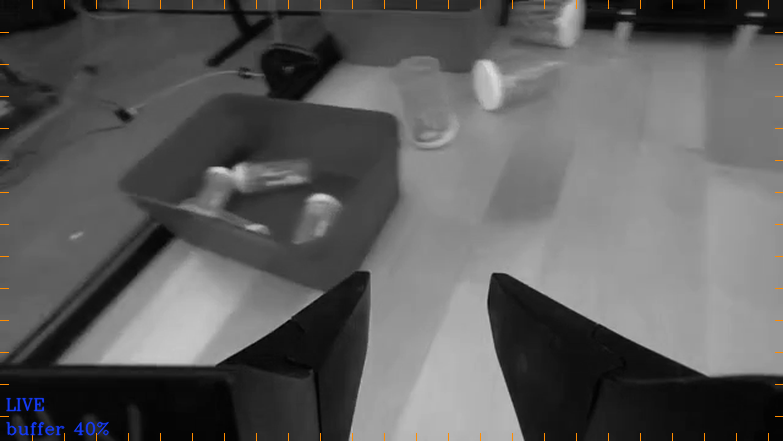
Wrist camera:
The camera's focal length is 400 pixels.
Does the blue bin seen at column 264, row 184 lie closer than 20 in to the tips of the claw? Yep
